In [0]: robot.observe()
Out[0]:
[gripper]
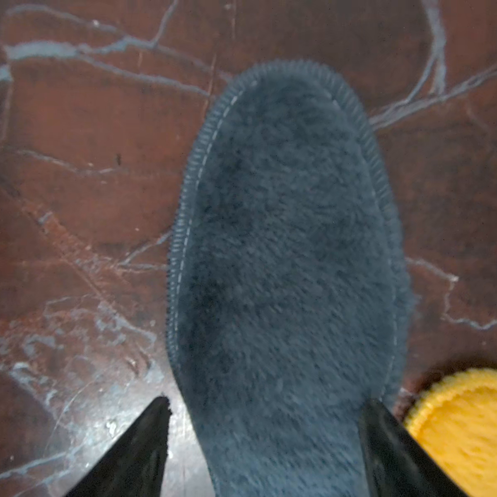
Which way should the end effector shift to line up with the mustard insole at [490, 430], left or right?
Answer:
right
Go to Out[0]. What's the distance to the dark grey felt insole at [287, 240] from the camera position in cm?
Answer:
approx. 9.4 cm
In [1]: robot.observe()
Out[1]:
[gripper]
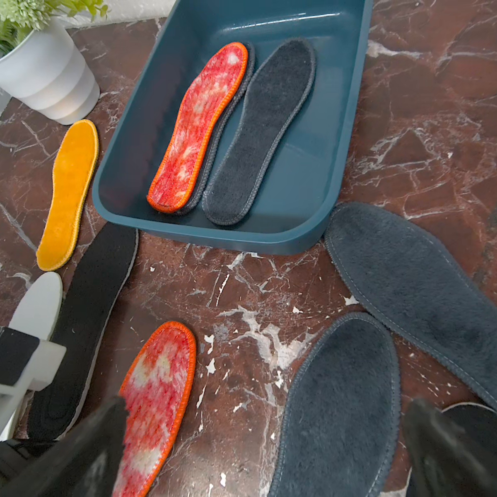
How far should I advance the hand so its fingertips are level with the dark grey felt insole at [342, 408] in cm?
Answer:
approx. 8.1 cm
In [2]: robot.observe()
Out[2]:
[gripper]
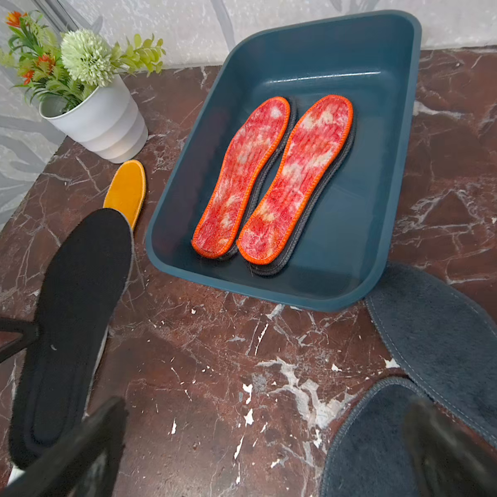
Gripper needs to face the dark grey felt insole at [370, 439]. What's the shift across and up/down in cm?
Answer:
right: 8.7 cm; down: 14.4 cm
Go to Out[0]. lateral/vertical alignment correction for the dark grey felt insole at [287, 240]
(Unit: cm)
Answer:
right: 0.7 cm; up: 4.8 cm
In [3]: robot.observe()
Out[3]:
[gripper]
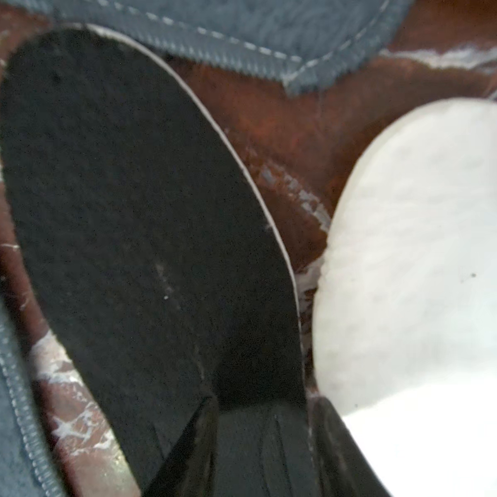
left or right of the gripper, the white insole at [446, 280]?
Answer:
right
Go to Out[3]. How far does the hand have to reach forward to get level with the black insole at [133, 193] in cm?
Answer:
approx. 1.4 cm
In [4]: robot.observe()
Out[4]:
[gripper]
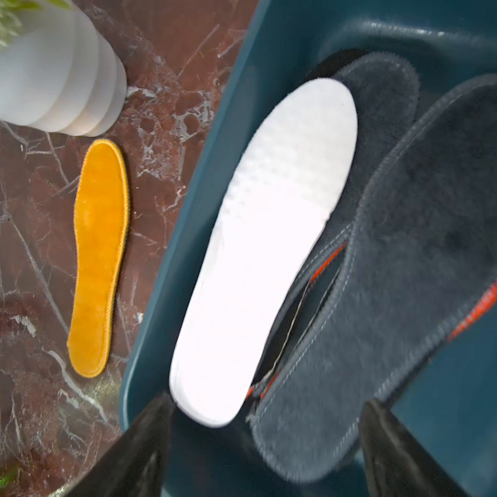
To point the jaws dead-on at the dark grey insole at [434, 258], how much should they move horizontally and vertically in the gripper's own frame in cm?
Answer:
right: 9.3 cm; up: 1.6 cm
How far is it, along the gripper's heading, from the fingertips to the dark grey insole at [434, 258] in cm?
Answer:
approx. 7.3 cm
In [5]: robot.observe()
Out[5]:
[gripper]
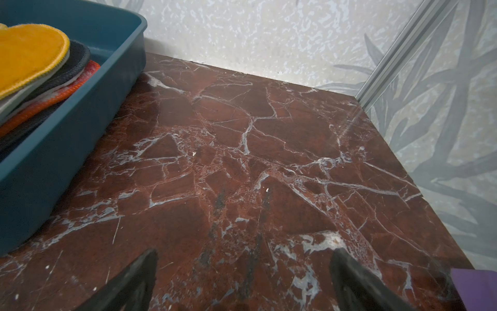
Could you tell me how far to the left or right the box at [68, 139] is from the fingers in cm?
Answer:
left: 14.4 cm
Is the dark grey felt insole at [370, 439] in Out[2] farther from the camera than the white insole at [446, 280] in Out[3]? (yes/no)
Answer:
yes
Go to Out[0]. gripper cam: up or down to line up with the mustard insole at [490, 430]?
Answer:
down
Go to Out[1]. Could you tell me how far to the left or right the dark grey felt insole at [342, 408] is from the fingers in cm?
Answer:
right: 6.1 cm
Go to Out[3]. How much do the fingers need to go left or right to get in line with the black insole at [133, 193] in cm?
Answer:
left: 3.7 cm
